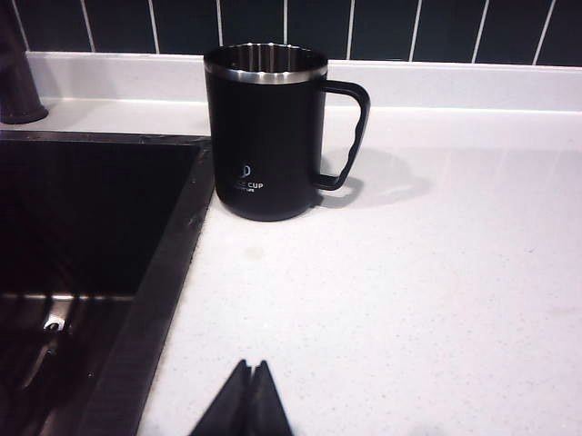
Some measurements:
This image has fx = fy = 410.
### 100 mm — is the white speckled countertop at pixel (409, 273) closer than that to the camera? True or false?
False

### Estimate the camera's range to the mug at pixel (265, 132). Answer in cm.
Approx. 26.6 cm

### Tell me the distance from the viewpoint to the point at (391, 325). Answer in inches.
Approx. 9.1 in

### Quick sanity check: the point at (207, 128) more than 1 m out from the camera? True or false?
False

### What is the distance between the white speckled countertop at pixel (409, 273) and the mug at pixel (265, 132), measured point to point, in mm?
Approx. 130 mm

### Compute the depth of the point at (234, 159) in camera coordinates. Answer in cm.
Approx. 28.2 cm

